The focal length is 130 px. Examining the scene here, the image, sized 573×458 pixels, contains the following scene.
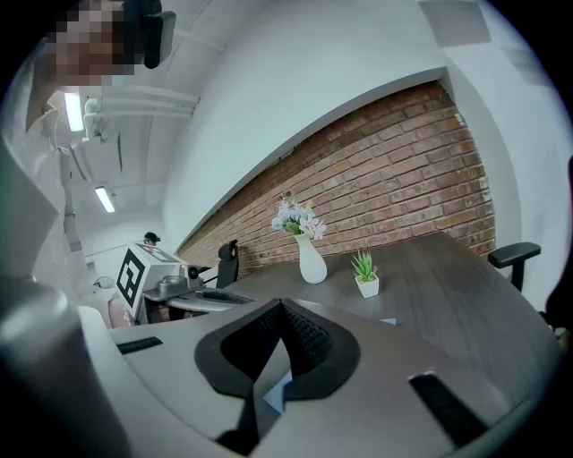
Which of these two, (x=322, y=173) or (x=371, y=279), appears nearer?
(x=371, y=279)

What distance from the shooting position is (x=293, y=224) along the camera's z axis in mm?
459

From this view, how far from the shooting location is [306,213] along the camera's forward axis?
488mm

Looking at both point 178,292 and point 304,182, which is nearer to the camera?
point 178,292

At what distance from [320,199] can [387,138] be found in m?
0.476

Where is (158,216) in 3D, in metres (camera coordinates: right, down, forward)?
(-3.798, -0.519, 3.248)

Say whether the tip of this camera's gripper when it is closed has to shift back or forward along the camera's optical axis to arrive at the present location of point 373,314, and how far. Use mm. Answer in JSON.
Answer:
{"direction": "forward", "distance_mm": 138}

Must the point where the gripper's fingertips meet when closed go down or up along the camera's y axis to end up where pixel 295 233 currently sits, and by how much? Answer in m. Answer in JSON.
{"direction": "up", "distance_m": 0.049}

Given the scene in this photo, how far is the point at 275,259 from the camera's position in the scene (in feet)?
3.507

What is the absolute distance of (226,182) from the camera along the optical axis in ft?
3.367

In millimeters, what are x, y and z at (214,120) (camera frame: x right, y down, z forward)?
(-632, -1044, 959)

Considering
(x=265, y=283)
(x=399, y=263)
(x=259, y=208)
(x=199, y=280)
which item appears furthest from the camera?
(x=259, y=208)

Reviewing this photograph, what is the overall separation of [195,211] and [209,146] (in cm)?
81.7

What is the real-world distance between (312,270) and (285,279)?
212 mm

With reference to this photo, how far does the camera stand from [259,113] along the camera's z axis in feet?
2.274

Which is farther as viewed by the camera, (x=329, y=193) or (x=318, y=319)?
(x=329, y=193)

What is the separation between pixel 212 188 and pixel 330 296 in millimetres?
1289

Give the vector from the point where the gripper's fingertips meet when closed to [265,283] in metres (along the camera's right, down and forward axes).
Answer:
(-0.087, 0.220, 0.602)

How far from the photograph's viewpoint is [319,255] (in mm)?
519

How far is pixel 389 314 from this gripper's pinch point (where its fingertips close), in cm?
29.1

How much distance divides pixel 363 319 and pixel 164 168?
3.706 m

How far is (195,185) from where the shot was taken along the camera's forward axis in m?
1.391

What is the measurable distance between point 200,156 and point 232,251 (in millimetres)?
1080

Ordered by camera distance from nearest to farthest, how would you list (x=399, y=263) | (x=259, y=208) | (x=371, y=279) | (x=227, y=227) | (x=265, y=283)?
(x=371, y=279)
(x=399, y=263)
(x=265, y=283)
(x=259, y=208)
(x=227, y=227)

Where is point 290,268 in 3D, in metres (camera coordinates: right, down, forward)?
(0.047, 0.219, 0.808)

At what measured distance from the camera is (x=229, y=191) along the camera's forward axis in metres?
1.045

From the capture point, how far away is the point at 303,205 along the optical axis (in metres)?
0.827
